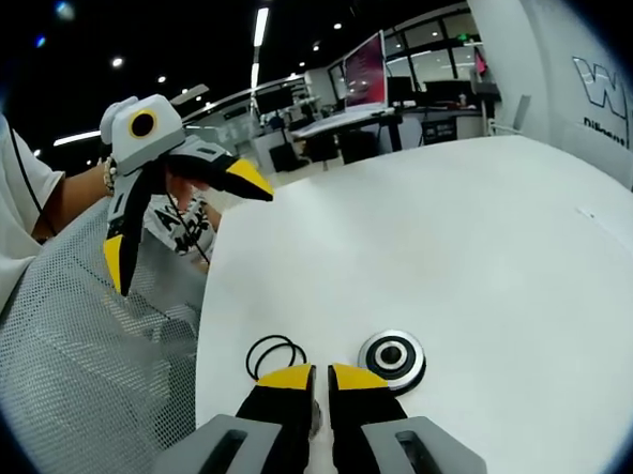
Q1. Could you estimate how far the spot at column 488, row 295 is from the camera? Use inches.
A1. 5.6 inches

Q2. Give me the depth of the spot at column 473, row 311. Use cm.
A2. 13.7 centimeters

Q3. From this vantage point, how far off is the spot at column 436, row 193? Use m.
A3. 0.296 meters

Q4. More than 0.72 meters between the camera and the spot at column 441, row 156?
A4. no

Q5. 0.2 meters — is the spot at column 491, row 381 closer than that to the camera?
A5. yes

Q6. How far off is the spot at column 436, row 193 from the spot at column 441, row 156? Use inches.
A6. 7.7 inches

